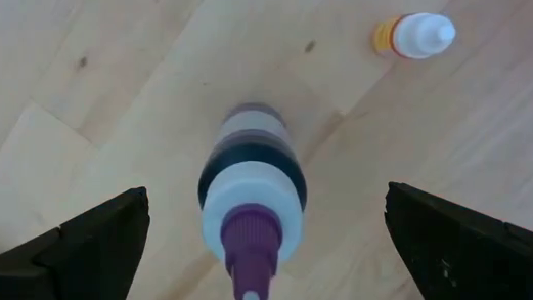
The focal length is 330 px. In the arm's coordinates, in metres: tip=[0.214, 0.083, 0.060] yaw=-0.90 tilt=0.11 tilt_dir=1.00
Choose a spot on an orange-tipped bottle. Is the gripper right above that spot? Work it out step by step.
Orange-tipped bottle: at (412, 36)
Going straight down, the gripper lands at: (264, 193)
Error right in the picture ≈ 0.056 m
Error up in the picture ≈ 0.051 m
Picture right, in the arm's axes = (cos(yaw), sin(yaw)) = (cos(-0.90), sin(-0.90)) = (0.622, -0.783)
Picture up, in the arm's axes = (-sin(yaw), cos(yaw)) = (0.783, 0.622)
Move = error right × picture right + error up × picture up = 0.056 × (0.622, -0.783) + 0.051 × (0.783, 0.622) = (0.075, -0.012) m
New position = tip + move = (0.214, 0.083) + (0.075, -0.012) = (0.289, 0.071) m
Distance to move = √(0.075² + (-0.012)²) = 0.076 m
Lined up (within 0.02 m)? 0.076 ≥ 0.02, so no
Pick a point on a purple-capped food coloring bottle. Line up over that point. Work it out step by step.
Purple-capped food coloring bottle: at (252, 205)
Going straight down, the gripper lands at: (264, 193)
Error right in the picture ≈ -0.005 m
Error up in the picture ≈ 0.010 m (measured in the arm's xy plane; from this camera angle, the point appears below the landing spot)
Picture right, in the arm's axes = (cos(yaw), sin(yaw)) = (cos(-0.90), sin(-0.90)) = (0.622, -0.783)
Picture up, in the arm's axes = (-sin(yaw), cos(yaw)) = (0.783, 0.622)
Move = error right × picture right + error up × picture up = -0.005 × (0.622, -0.783) + 0.010 × (0.783, 0.622) = (0.005, 0.010) m
New position = tip + move = (0.214, 0.083) + (0.005, 0.010) = (0.219, 0.093) m
Distance to move = √(0.005² + 0.010²) = 0.011 m
Lined up before the move (within 0.02 m)? 0.011 < 0.02, so yes
